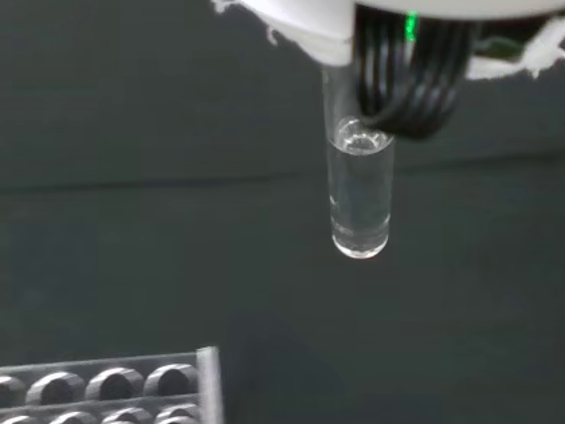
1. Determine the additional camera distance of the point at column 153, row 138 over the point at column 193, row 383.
13.1 centimetres.
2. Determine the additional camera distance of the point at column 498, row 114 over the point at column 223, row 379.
14.2 centimetres.
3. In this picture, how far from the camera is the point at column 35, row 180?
50.9 centimetres.
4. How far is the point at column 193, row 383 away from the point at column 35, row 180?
18.3 centimetres.
